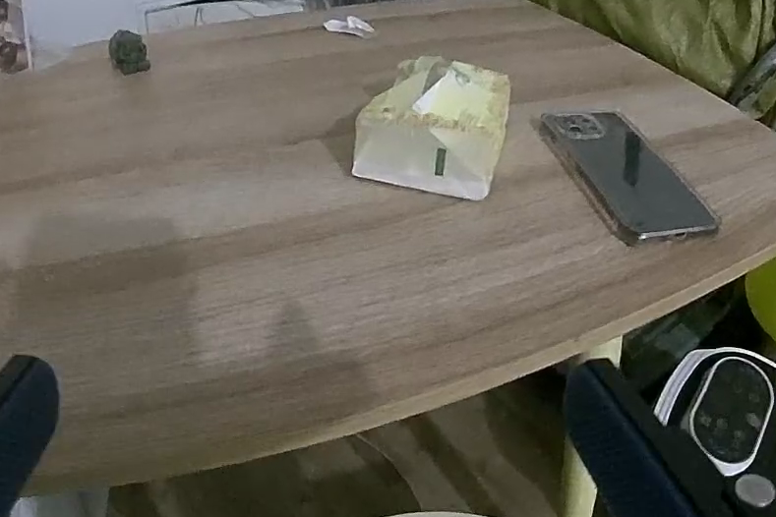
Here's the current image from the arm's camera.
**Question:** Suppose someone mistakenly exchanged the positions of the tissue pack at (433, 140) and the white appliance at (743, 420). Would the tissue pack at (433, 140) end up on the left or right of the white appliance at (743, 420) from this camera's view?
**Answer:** right

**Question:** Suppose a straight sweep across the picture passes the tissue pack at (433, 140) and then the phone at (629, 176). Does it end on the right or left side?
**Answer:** right

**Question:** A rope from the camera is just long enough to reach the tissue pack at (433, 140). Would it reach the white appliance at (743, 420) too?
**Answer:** no

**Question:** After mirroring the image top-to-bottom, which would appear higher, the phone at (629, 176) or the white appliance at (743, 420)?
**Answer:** the white appliance

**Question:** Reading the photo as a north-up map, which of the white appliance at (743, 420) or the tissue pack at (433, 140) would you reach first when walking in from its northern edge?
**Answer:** the tissue pack

